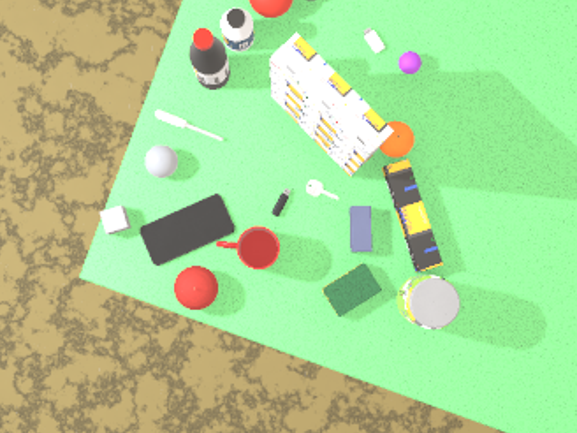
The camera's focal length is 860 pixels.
Taking depth into account, what's the distance between the sponge at (350, 289) and the bottle at (238, 29)? Tell me briefly.
Approximately 0.48 metres.

Taking depth into account, what's the distance between pixel (131, 319) and the mug at (255, 247)? Tell me briefly.
Approximately 0.77 metres.

Taking depth into account, what's the distance between pixel (106, 67) and pixel (386, 150)? Tell me briefly.
Approximately 1.00 metres.

Taking depth into account, what's the distance between pixel (150, 254) and pixel (361, 62)? Tell me briefly.
Approximately 0.50 metres.

Taking depth into account, what's the distance between pixel (391, 159) and pixel (314, 122)? Tell me briefly.
Approximately 0.20 metres.

How far does the camera sit from the sponge at (350, 289)? Tell me briefly.
It's 1.46 metres away.

